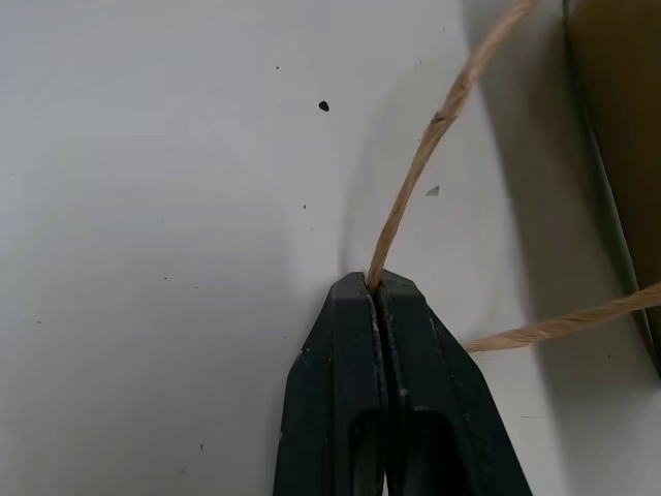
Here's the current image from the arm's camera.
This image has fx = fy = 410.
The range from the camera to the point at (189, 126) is 9.6 centimetres.
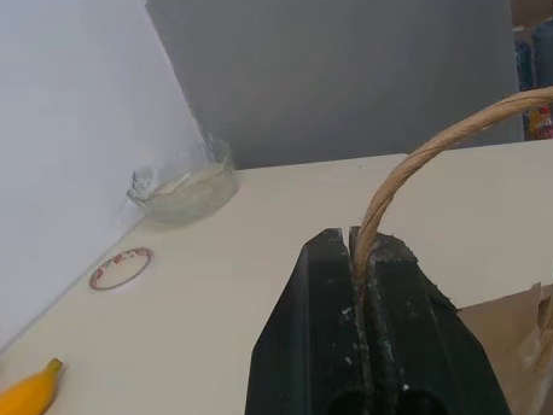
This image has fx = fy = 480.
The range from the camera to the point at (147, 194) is 74.1 centimetres.
